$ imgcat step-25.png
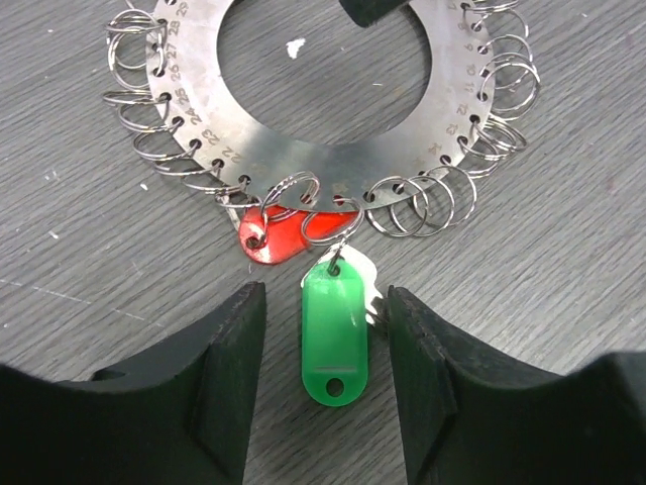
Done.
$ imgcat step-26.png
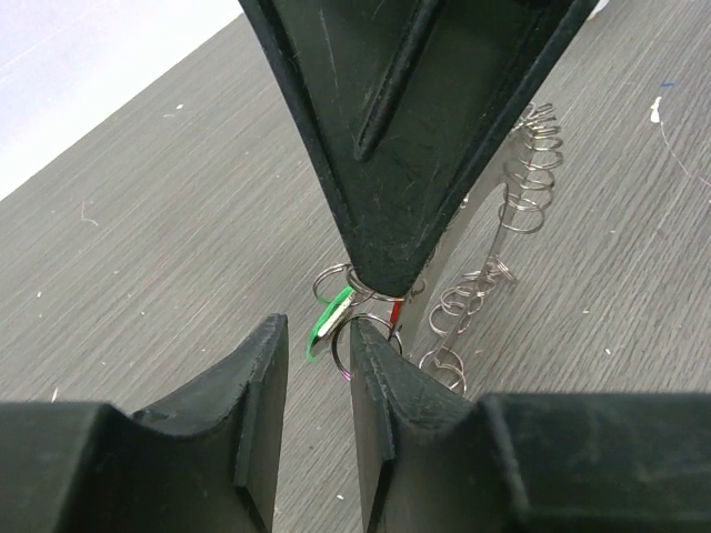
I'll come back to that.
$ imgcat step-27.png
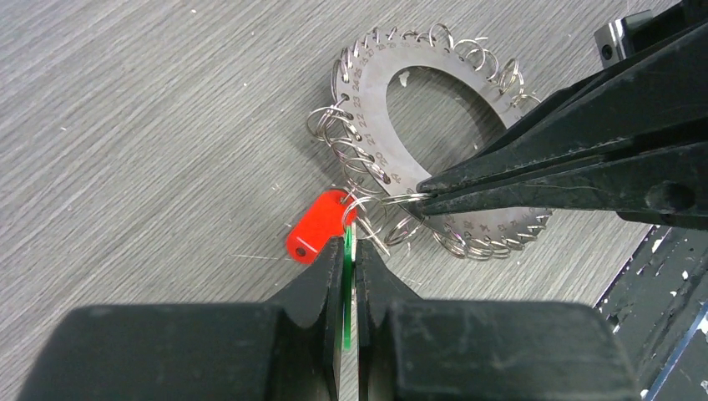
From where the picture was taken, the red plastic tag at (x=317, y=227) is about 7.3 in away.
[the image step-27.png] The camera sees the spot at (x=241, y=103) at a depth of 8.1 in.
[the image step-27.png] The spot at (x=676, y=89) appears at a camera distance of 3.3 in.
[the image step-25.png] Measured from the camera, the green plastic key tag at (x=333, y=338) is 5.7 in away.
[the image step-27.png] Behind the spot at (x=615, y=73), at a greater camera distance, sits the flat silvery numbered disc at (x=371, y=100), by 2.2 in.
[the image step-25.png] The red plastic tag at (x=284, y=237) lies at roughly 6.1 in from the camera.
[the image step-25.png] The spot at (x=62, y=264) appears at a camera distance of 6.0 in.
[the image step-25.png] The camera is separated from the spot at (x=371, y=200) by 6.4 in.
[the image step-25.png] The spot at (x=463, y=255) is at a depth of 6.3 in.
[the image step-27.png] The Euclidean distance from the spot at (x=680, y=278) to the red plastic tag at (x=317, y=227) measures 9.9 in.
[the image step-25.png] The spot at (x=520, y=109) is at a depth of 7.1 in.
